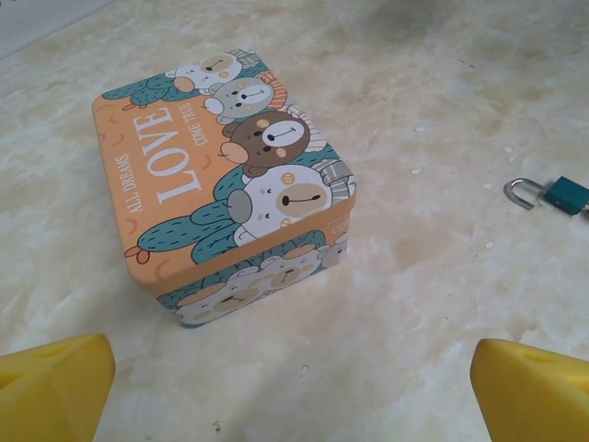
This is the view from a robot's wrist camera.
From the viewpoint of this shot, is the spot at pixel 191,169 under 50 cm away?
yes
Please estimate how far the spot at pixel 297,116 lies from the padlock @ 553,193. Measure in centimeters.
about 19.3 cm
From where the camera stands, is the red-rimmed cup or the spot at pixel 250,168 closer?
The camera can't see the red-rimmed cup from here.
